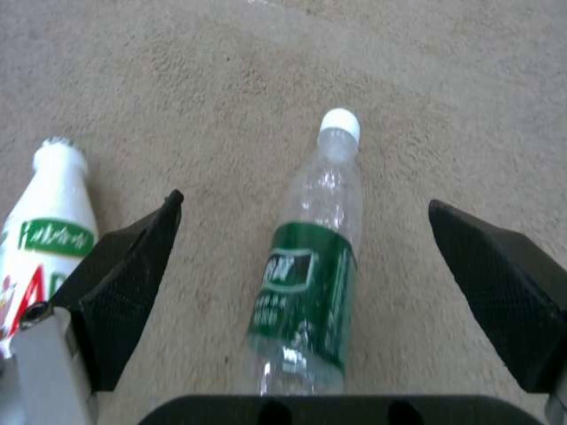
**Camera distance of the spot at pixel column 190, row 231? Reply in plain English.**
Looks like 8.4 inches.

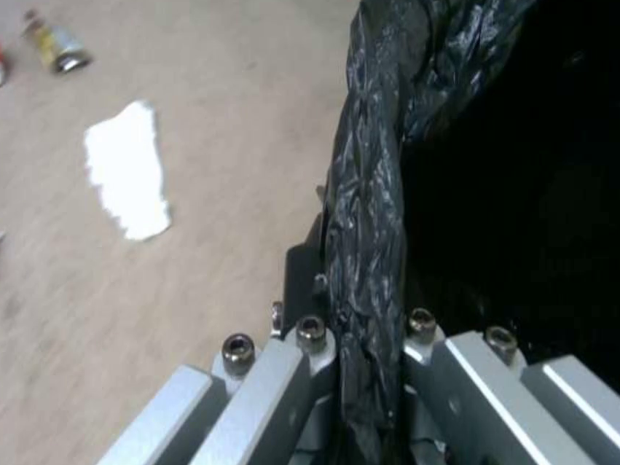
**Camera distance of the spot at pixel column 88, row 144? Reply in plain English.**
Looks like 22.9 inches.

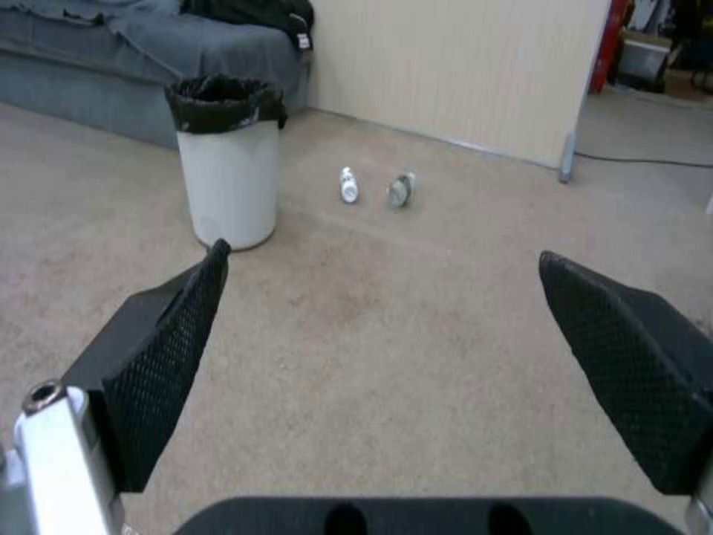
**Camera distance of the trash bin at column 230, row 179? Reply in plain English.**
Looks like 30.5 inches.

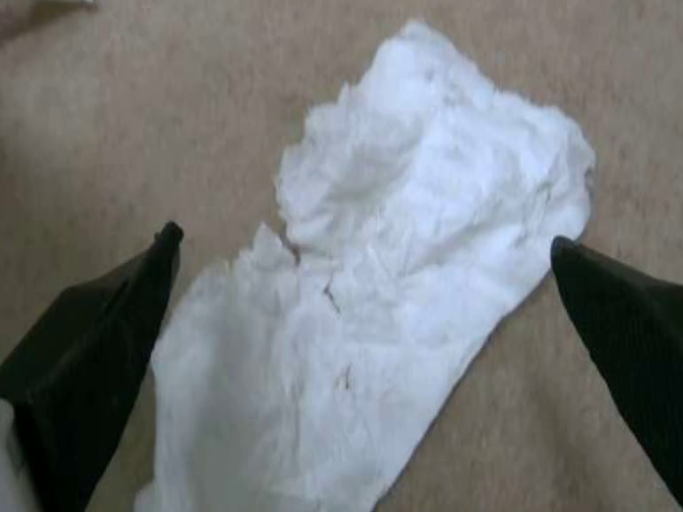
**Camera distance of the spot at pixel column 469, row 506? Reply in plain English.**
Looks like 5.6 inches.

